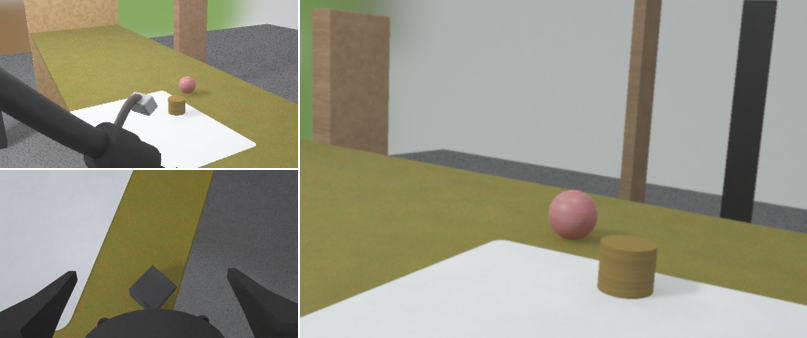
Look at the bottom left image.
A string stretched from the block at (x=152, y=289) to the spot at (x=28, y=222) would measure 15.5 cm.
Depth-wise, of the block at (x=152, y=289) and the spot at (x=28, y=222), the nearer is the block at (x=152, y=289).
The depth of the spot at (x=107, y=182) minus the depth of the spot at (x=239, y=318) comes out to -69.4 cm.
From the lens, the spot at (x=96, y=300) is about 19.0 cm away.
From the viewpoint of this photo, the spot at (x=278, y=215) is 121.3 cm away.
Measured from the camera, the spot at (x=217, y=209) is 120.2 cm away.
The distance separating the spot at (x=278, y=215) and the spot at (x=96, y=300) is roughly 138.1 cm.
